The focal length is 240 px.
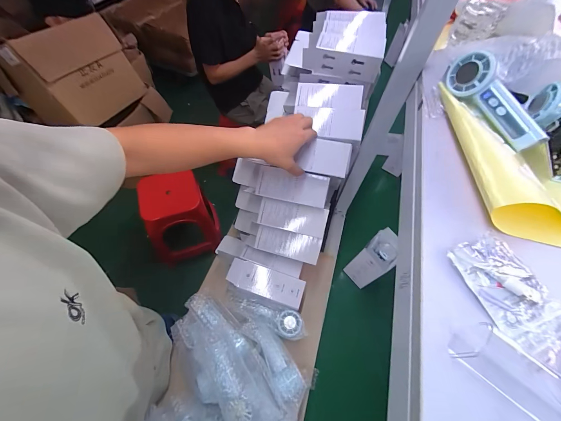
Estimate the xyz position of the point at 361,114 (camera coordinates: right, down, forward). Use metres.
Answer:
(0.185, -0.218, 0.555)

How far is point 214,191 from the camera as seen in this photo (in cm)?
190.0

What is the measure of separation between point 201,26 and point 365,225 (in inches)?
53.04

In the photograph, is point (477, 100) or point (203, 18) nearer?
point (477, 100)

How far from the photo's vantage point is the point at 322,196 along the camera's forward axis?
55.2 cm

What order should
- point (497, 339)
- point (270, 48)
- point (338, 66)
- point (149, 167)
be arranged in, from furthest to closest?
point (270, 48), point (338, 66), point (149, 167), point (497, 339)

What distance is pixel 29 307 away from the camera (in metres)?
0.191

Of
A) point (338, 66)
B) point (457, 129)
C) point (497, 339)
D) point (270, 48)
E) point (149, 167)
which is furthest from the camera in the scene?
point (270, 48)

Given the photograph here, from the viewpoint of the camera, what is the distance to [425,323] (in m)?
0.214

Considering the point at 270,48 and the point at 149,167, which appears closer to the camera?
the point at 149,167

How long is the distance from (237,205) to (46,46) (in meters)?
1.662

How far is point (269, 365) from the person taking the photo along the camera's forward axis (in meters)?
0.524

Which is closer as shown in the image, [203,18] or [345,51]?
[345,51]

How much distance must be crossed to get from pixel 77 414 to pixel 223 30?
1.615 metres

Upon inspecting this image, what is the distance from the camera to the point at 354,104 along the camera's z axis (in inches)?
22.50

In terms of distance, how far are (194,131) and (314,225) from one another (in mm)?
327

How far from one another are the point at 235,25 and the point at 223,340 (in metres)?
1.491

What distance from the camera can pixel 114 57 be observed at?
4.743ft

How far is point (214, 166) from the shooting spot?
6.100 ft

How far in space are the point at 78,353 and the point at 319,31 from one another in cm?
78.3

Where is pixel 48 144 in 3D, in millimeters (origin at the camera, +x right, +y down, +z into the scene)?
(-236, -67, 249)

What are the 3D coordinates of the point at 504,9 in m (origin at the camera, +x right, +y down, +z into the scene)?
(0.388, -0.348, 0.422)

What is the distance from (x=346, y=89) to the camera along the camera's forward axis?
606 millimetres
